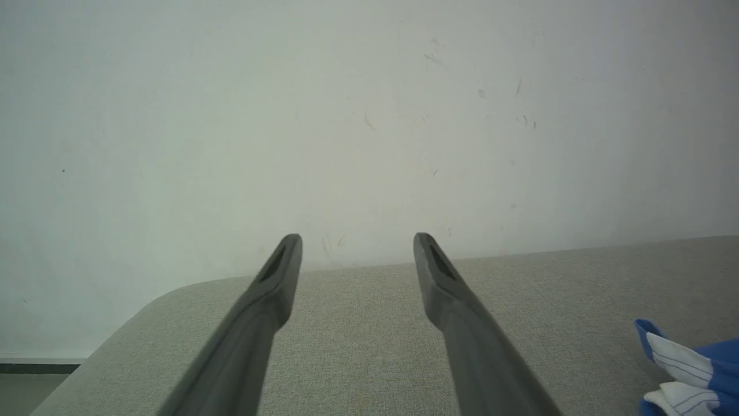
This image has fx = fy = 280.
Q: distance between point (x=256, y=309) and point (x=558, y=153), in millimetres? Just the number. Answer: 611
Q: distance between point (x=609, y=69) and point (x=180, y=338), in millimetres? Just the number. Answer: 789
Q: distance between point (x=575, y=394) and point (x=84, y=60), in millimetres? Just the number. Answer: 816
Okay, point (x=84, y=60) versus point (x=575, y=394): which one's closer to the camera? Answer: point (x=575, y=394)
Which is the closer of the two, point (x=180, y=338) or point (x=387, y=86)? Answer: point (x=180, y=338)
Check whether point (x=558, y=153) lies at a greater depth than point (x=256, y=309). Answer yes or no. Answer: yes
depth from camera for point (x=609, y=69)
Use millimetres. Just the number. Answer: 478
